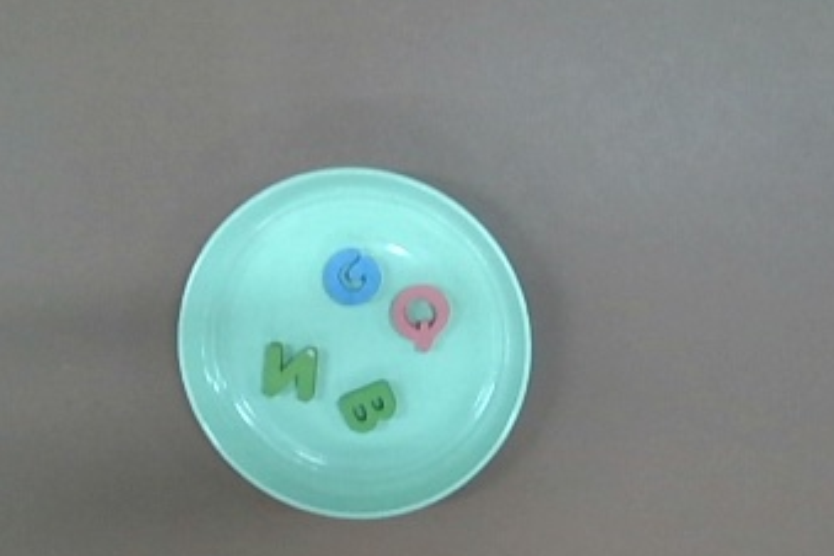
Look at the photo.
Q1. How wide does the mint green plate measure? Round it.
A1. 0.20m

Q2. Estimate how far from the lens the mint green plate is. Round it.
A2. 0.56m

